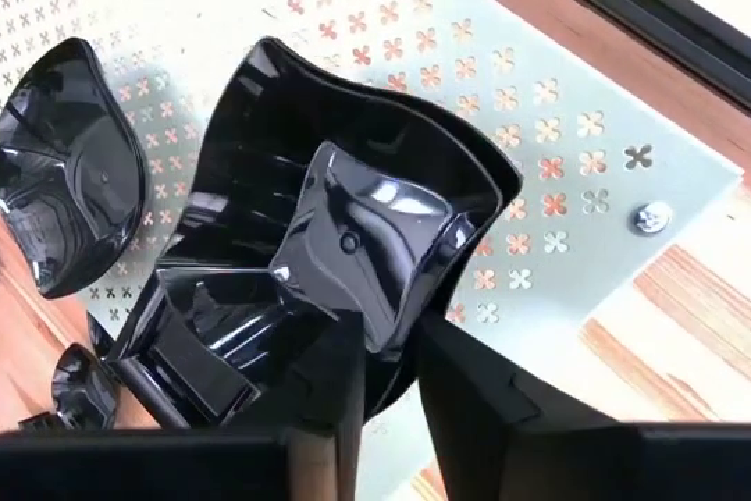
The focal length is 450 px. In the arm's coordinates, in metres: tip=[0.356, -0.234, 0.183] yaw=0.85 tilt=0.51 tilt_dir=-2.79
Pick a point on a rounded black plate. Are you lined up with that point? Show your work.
Rounded black plate: pixel (64, 166)
Where the gripper would land: (393, 327)
Error right in the image ≈ -0.150 m
Error up in the image ≈ 0.044 m
Image right, in the arm's axes = (cos(yaw), sin(yaw)) = (cos(0.85), sin(0.85)) = (0.660, 0.751)
Image up, in the arm's axes = (-sin(yaw), cos(yaw)) = (-0.751, 0.660)
Move = error right × image right + error up × image up = -0.150 × (0.660, 0.751) + 0.044 × (-0.751, 0.660) = (-0.132, -0.084) m
Target = tip + move = (0.356, -0.234) + (-0.132, -0.084) = (0.224, -0.318) m
Distance to move = √((-0.132)² + (-0.084)²) = 0.156 m
Lined up (within 0.02 m)? 0.156 ≥ 0.02, so no
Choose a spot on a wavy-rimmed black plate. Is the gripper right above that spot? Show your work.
Wavy-rimmed black plate: pixel (358, 221)
Where the gripper would land: (393, 327)
Error right in the image ≈ -0.010 m
Error up in the image ≈ 0.025 m
Image right, in the arm's axes = (cos(yaw), sin(yaw)) = (cos(0.85), sin(0.85)) = (0.660, 0.751)
Image up, in the arm's axes = (-sin(yaw), cos(yaw)) = (-0.751, 0.660)
Move = error right × image right + error up × image up = -0.010 × (0.660, 0.751) + 0.025 × (-0.751, 0.660) = (-0.025, 0.009) m
Target = tip + move = (0.356, -0.234) + (-0.025, 0.009) = (0.331, -0.225) m
Distance to move = √((-0.025)² + 0.009²) = 0.027 m
Lined up (within 0.02 m)? 0.027 ≥ 0.02, so no
